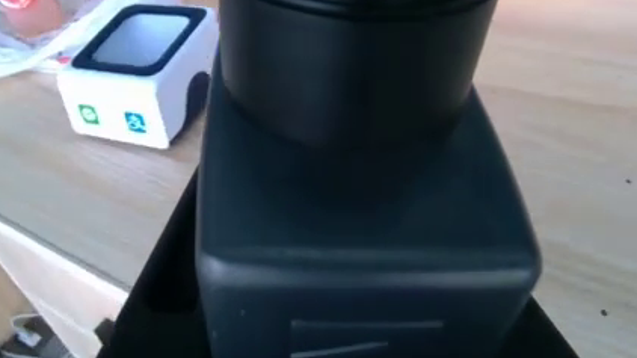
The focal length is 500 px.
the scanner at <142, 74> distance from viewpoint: 35.5 centimetres.
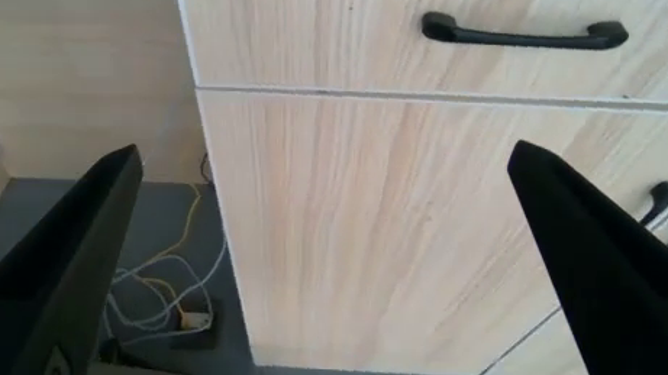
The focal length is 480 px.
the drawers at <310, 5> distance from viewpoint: 30.1 centimetres.
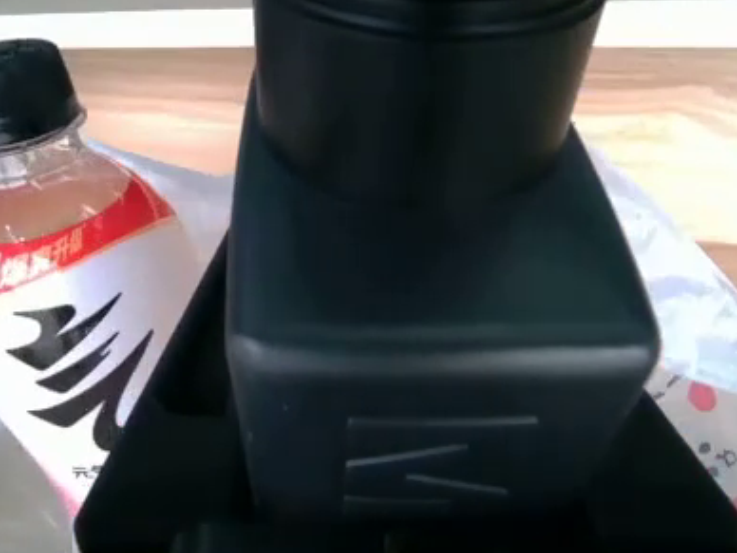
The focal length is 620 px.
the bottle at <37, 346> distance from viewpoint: 13.8 centimetres.
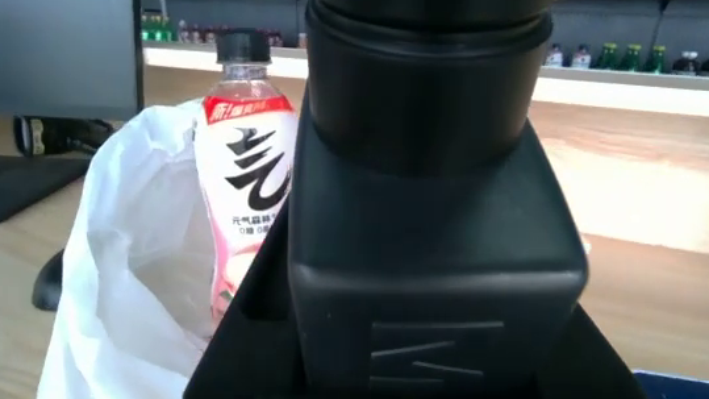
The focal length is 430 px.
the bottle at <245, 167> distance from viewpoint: 24.2 centimetres.
